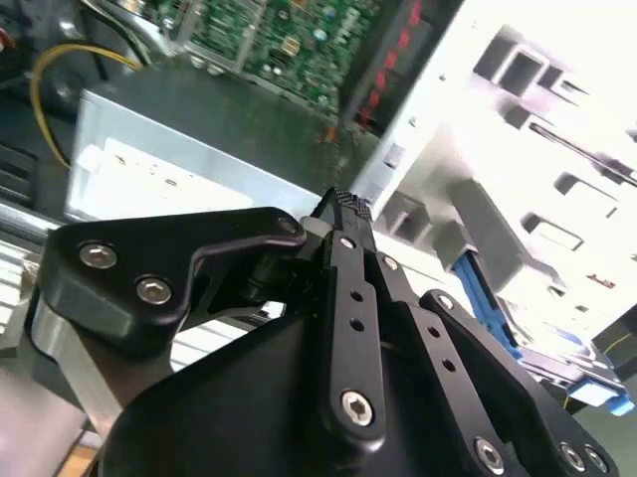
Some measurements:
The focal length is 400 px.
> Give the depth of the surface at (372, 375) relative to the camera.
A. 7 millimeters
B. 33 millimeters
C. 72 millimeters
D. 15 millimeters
C
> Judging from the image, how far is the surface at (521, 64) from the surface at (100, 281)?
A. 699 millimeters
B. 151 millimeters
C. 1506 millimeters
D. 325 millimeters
D
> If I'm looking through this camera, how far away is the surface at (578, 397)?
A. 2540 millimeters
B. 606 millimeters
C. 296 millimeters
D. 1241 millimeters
C
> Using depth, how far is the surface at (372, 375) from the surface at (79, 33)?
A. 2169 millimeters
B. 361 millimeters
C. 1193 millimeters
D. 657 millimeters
B
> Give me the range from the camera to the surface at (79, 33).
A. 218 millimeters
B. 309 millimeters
B
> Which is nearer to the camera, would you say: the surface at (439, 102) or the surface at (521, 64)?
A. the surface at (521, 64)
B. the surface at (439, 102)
B
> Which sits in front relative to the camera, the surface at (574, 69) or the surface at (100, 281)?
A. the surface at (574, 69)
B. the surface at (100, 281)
B
